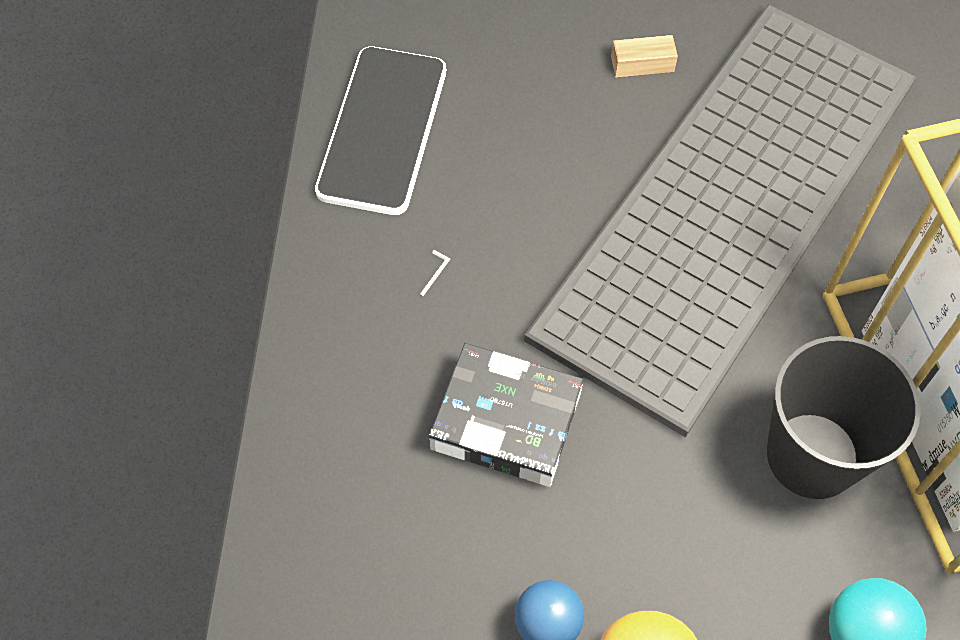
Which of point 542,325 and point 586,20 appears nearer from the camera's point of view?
point 542,325

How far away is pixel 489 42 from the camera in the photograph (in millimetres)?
1029

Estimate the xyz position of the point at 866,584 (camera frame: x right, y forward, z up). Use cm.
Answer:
(23.4, 78.1, -16.0)

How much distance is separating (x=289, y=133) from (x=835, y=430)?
1143 millimetres

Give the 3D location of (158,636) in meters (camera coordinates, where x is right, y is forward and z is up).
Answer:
(-0.375, 1.505, -0.369)

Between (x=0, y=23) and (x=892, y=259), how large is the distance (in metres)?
1.469

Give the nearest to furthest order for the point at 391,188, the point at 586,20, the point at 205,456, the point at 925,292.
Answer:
1. the point at 925,292
2. the point at 391,188
3. the point at 586,20
4. the point at 205,456

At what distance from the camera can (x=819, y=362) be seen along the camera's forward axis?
0.824 m

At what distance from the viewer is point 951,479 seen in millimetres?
828

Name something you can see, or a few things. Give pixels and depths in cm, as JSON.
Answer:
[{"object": "ball", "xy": [549, 612], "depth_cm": 77.5}, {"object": "hex key", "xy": [437, 272], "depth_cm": 92.8}]

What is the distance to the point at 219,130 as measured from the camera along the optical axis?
1838 mm

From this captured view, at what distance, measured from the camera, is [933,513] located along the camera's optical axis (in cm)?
84.1

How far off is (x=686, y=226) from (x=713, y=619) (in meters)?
0.281

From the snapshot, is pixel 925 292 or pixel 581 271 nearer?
pixel 925 292

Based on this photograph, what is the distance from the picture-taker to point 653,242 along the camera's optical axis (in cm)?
92.4

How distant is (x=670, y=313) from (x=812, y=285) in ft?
0.370

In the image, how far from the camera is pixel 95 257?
5.708ft

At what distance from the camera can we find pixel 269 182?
1797 millimetres
